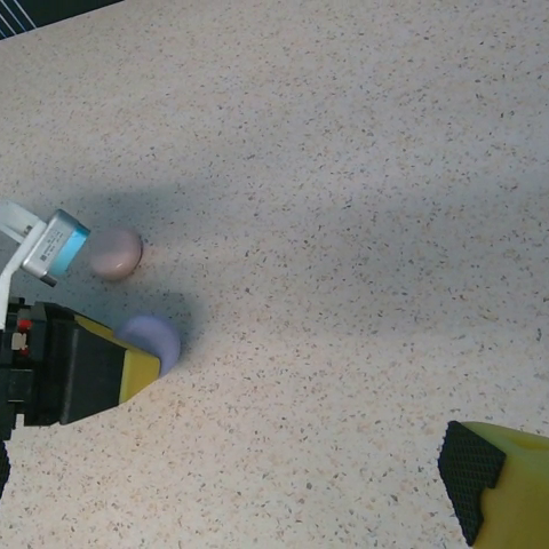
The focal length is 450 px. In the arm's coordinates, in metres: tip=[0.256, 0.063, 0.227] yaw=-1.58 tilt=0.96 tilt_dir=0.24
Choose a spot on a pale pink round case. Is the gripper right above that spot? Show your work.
Pale pink round case: pixel (117, 252)
Spot straight below the gripper: (338, 478)
Offset right in the picture: about -0.164 m
Offset up in the picture: about 0.182 m
Picture right, in the arm's axes = (cos(yaw), sin(yaw)) = (cos(-1.58), sin(-1.58)) = (-0.009, -1.000)
Picture up, in the arm's axes = (-sin(yaw), cos(yaw)) = (1.000, -0.009)
Move = offset right * picture right + offset up * picture up = -0.164 * (-0.009, -1.000) + 0.182 * (1.000, -0.009) = (0.183, 0.162) m
New position = tip + move = (0.256, 0.063) + (0.183, 0.162) = (0.439, 0.225) m
Distance to move = sqrt(0.183^2 + 0.162^2) = 0.244 m
Lined up (within 0.02 m)? 0.244 >= 0.02, so no
